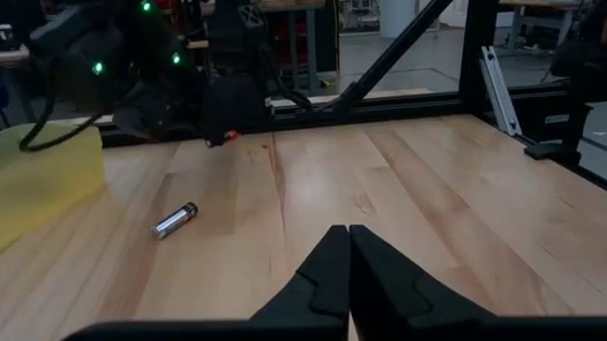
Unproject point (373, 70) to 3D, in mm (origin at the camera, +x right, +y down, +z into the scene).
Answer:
(107, -153, 572)

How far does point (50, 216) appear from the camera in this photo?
0.40 meters

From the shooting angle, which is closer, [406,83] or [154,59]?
[154,59]

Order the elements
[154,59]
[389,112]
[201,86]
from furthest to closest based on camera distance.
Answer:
[389,112]
[201,86]
[154,59]

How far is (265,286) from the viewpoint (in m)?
0.28

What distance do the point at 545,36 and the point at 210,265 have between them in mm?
5484

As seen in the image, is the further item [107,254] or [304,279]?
[107,254]

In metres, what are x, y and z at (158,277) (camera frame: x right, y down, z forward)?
(-0.114, 0.084, 0.297)

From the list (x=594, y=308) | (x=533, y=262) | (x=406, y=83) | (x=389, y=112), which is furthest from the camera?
(x=406, y=83)

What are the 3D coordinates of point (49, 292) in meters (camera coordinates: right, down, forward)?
(-0.195, 0.093, 0.289)

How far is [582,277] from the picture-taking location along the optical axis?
261 millimetres

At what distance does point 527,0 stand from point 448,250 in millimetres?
5247

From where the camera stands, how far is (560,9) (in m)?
4.19

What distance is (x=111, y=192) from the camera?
43.5 cm

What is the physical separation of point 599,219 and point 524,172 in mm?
101

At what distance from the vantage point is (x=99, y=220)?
0.38 m

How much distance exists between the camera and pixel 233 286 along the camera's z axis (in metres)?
0.28

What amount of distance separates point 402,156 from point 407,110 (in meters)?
0.16

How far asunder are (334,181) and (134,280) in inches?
8.87

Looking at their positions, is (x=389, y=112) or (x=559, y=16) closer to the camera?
(x=389, y=112)

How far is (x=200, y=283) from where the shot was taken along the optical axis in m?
0.29

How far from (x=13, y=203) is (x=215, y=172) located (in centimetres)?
20.1

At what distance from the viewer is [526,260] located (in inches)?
11.10
